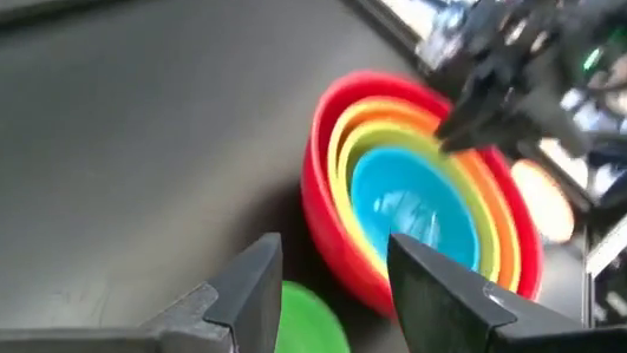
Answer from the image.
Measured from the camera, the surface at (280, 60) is 21.1 inches away.
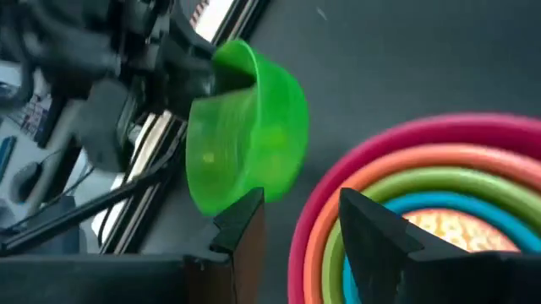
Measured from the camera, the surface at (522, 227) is 7.9 inches away.
